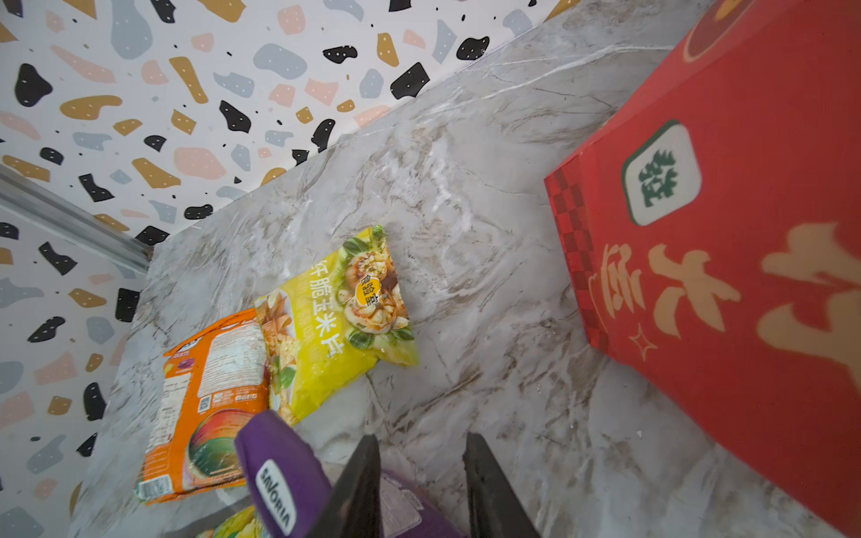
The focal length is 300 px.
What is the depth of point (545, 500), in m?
0.181
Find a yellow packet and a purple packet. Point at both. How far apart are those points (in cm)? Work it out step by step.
Yellow packet: pixel (333, 320), depth ≈ 23.1 cm
Purple packet: pixel (288, 483), depth ≈ 9.9 cm
Offset across the image ≈ 4.3 cm
Depth offset = 23.1 - 9.9 = 13.2 cm
Distance = √(offset across the image² + depth offset²) = √(4.3² + 13.2²) = 13.9 cm
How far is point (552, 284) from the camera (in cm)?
23.8
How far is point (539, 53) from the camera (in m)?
0.374
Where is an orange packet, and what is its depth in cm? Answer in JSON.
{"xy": [216, 372], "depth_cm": 27.4}
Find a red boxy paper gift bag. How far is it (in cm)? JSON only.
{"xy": [706, 197], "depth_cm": 8.7}
